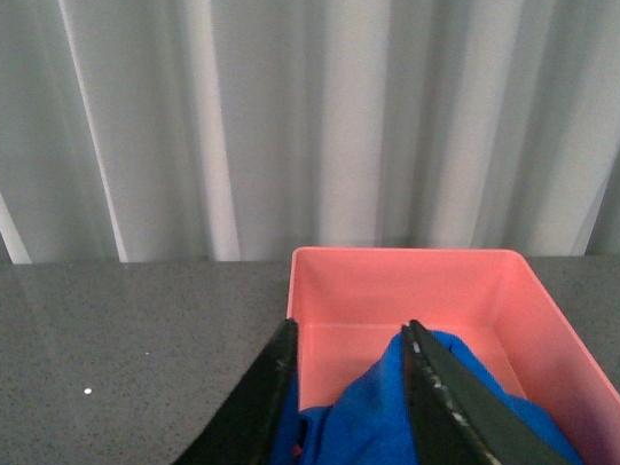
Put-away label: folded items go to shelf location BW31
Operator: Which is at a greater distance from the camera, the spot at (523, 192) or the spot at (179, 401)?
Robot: The spot at (523, 192).
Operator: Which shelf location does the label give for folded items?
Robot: BW31
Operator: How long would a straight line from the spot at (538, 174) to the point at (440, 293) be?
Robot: About 24.8cm.
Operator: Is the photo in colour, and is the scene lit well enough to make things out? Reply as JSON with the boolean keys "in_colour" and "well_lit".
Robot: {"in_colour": true, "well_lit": true}
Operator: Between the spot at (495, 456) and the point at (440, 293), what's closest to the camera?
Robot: The spot at (495, 456).
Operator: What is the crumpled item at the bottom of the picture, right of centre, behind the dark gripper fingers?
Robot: A piece of blue cloth
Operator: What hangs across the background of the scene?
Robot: A light grey curtain
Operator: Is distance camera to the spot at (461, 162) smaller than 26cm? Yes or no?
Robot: No.
